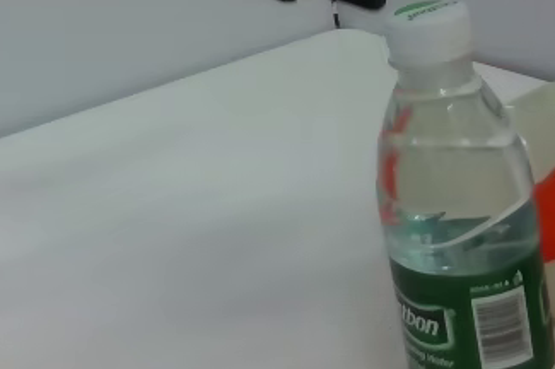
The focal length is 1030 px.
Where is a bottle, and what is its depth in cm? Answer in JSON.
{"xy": [456, 187], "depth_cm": 39.1}
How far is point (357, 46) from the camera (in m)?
0.98
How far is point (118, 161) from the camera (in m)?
0.82
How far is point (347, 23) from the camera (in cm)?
104.1
